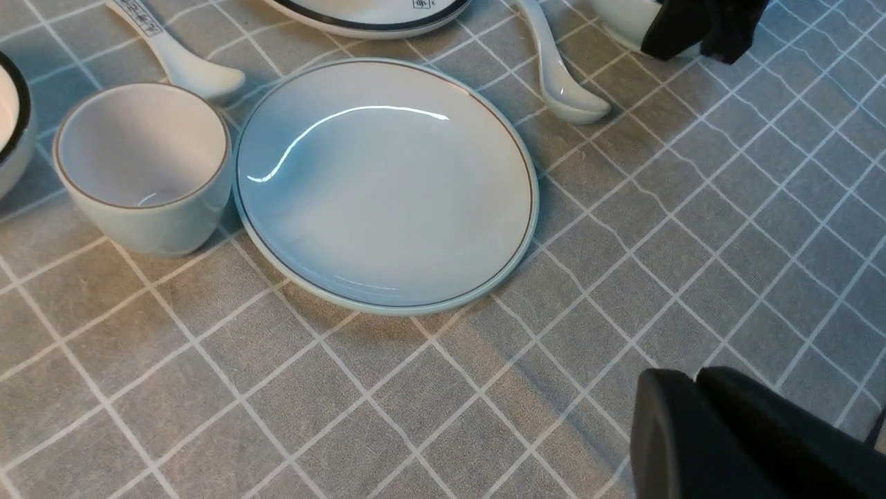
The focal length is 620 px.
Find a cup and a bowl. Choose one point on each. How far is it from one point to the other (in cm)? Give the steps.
Cup: pixel (142, 161), depth ≈ 32.9 cm
Bowl: pixel (16, 108), depth ≈ 30.5 cm
Gap in the image plane ≈ 5.5 cm
Depth gap = 32.9 - 30.5 = 2.4 cm
Distance = √(gap in the image plane² + depth gap²) = √(5.5² + 2.4²) = 6.0 cm
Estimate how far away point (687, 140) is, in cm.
46.5
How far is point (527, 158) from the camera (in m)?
0.402
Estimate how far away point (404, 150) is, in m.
0.399
